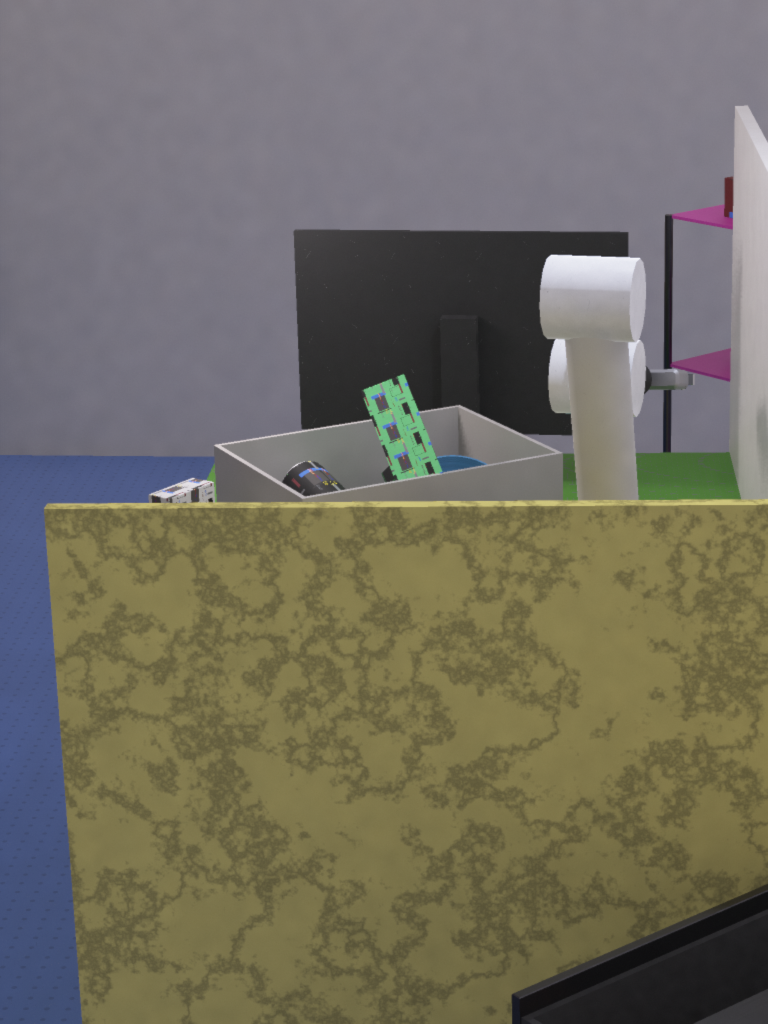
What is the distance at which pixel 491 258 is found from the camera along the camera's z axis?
3625 mm

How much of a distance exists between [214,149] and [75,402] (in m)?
0.80

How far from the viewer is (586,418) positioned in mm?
2933

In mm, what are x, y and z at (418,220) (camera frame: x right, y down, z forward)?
(90, -760, 6220)

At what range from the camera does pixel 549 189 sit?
6154mm

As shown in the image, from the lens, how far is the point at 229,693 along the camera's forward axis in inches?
107.12

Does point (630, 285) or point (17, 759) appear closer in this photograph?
point (630, 285)

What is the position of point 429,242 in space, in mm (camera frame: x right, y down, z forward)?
(69, -410, 3634)

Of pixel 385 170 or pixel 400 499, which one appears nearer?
pixel 400 499

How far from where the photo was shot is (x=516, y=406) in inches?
145.26

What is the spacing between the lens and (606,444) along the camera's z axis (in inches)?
116.00

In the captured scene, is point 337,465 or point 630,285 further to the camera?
point 337,465

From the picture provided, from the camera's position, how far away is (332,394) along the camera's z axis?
373.6 cm

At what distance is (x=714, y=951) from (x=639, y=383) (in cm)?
88.5

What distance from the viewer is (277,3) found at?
6.09 m

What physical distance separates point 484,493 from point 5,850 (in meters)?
1.36

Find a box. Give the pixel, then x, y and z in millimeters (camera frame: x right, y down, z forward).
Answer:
(401, 429), at (24, -114, 3286)

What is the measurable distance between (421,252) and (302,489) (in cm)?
49.0
